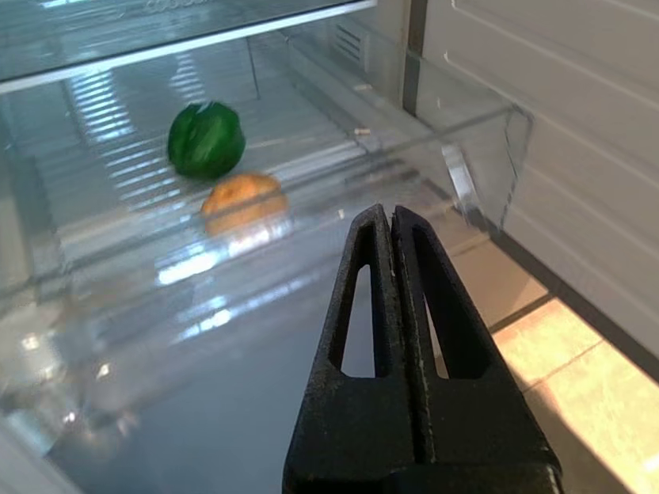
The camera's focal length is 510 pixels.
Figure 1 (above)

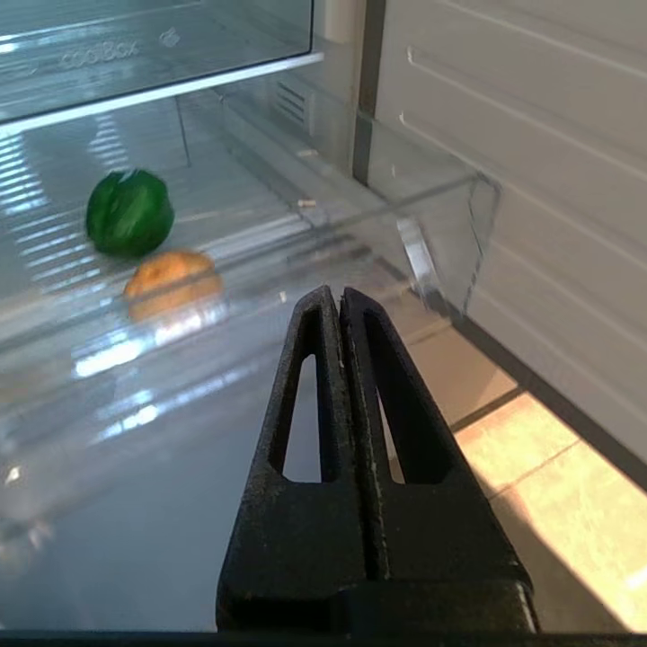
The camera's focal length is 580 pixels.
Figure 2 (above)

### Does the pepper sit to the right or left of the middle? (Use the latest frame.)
left

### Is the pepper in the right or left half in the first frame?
left

